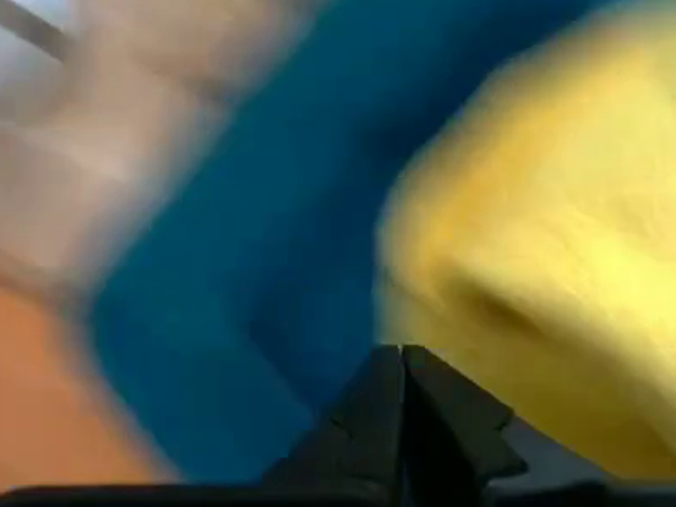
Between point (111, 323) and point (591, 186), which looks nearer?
point (591, 186)

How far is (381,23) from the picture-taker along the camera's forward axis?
0.17 meters

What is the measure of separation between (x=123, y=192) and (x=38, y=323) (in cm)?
7.1

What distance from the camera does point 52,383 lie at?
24.4 cm

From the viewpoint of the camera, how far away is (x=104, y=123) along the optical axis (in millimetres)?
254

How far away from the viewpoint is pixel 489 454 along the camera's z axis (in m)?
0.06

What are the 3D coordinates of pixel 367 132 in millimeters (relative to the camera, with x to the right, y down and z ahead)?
(11, -42, 196)

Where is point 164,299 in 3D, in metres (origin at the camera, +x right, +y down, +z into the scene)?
(-0.054, 0.015, 0.175)

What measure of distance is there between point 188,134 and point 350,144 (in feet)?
0.26

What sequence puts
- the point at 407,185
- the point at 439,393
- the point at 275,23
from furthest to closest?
1. the point at 275,23
2. the point at 407,185
3. the point at 439,393

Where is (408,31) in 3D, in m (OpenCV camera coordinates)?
(0.022, -0.069, 0.174)

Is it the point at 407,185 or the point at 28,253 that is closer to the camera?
the point at 407,185

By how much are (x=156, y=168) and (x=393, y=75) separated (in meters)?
0.11

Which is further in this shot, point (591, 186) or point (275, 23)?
point (275, 23)

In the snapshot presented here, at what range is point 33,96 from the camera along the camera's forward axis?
0.860 feet

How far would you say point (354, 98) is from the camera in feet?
0.59

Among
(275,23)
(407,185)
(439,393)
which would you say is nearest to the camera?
(439,393)

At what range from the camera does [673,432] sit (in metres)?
0.11

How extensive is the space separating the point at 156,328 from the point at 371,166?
9.3cm

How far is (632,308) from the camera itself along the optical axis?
0.358 feet

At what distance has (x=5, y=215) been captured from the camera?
0.878ft

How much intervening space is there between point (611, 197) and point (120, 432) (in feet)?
0.68

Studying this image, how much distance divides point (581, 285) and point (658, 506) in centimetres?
8.3
